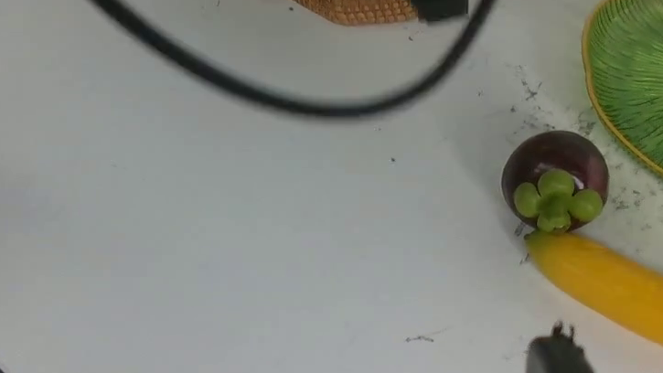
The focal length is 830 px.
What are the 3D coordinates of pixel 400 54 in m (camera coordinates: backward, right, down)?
(-0.644, 0.053, -0.102)

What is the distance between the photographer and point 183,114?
2.028ft

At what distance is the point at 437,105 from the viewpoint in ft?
2.002

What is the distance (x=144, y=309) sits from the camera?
52.1 centimetres

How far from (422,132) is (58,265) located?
26.8 centimetres

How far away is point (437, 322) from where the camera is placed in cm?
50.7

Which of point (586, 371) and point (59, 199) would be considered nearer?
point (586, 371)

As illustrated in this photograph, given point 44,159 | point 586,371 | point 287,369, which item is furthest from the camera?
point 44,159

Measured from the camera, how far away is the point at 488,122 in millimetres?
600

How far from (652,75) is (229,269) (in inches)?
13.27

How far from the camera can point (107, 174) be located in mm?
588

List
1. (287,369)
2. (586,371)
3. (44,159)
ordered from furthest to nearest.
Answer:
1. (44,159)
2. (287,369)
3. (586,371)

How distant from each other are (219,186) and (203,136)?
49mm

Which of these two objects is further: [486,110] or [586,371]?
[486,110]

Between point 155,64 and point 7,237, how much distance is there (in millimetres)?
179

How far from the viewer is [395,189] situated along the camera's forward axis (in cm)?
56.7

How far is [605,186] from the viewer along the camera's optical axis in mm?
510

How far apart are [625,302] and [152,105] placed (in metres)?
0.359

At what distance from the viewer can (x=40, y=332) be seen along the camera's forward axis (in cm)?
51.6

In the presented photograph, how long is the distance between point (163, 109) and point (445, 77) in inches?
8.42

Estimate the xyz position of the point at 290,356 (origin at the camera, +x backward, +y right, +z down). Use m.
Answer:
(-0.498, -0.025, 0.102)

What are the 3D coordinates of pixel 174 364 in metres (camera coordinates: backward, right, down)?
(-0.499, -0.095, 0.108)

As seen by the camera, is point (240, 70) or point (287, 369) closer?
point (287, 369)
